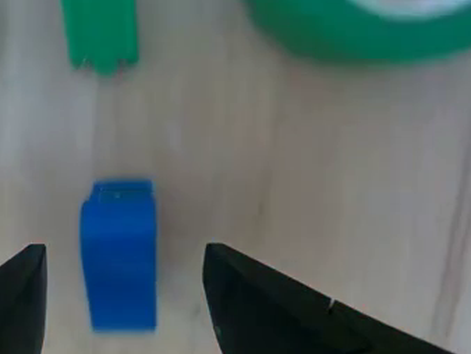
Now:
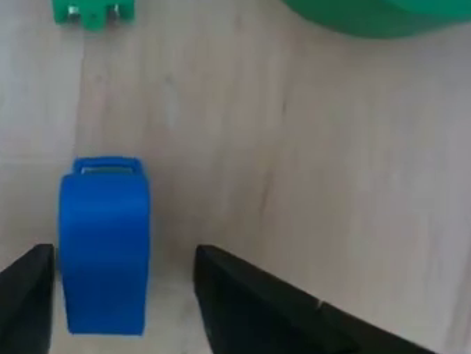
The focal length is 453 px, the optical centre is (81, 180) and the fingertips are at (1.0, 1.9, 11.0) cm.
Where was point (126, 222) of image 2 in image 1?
[136, 236]
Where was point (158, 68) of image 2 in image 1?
[162, 101]
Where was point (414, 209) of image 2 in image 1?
[395, 213]
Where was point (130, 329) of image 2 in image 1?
[144, 327]
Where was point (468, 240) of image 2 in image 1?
[448, 237]
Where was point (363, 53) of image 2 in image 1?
[344, 83]
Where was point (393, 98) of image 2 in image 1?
[372, 120]
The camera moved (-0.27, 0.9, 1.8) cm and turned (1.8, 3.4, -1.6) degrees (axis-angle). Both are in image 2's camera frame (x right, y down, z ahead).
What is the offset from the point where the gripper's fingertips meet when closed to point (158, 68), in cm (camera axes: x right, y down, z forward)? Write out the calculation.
Match in image 1: (162, 101)
Lens distortion: small
Without the rotation = (162, 101) rotated by (-1.8, -3.4, 1.6) degrees = (136, 118)
Disparity in y = 118 − 68 = 50 px
Pixels from centre = 118 − 180 = -62 px
Depth = (focal length × move down − pixels from centre × move ahead) / disparity = (453 × 0.9 − (-62) × 1.8) / 50 = (407.7 − (-111.6)) / 50 = 519.3 / 50 = 10.4 cm
Right of the camera = (x − centre x) × depth / focal length = (158 − 81) × 10.4 / 453 = 1.8 cm
Down from the camera = (y − centre y) × depth / focal length = (68 − 180) × 10.4 / 453 = -2.6 cm
From the fingertips = (right, down, depth) − fingertips = (1.8, -2.6, 10.4) − (1.0, 1.9, 11.0) = (0.8, -4.5, -0.6) cm
Between the fingers? no
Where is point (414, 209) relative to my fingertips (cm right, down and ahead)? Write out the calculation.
Match in image 1: (395, 213)
Lens distortion: small
Without the rotation = (395, 213) rotated by (-1.8, -3.4, 1.6) degrees = (356, 234)
Disparity in x = 356 − 414 = -58 px
Pixels from centre = 356 − 81 = 275 px
Depth = (focal length × move right − pixels from centre × move ahead) / disparity = (453 × (-0.27) − 275 × 1.8) / (-58) = (-122.31 − 495) / (-58) = -617.31 / (-58) = 10.6 cm
Right of the camera = (x − centre x) × depth / focal length = (414 − 81) × 10.6 / 453 = 7.8 cm
Down from the camera = (y − centre y) × depth / focal length = (209 − 180) × 10.6 / 453 = 0.7 cm
From the fingertips = (right, down, depth) − fingertips = (7.8, 0.7, 10.6) − (1.0, 1.9, 11.0) = (6.8, -1.2, -0.4) cm
Between the fingers? no
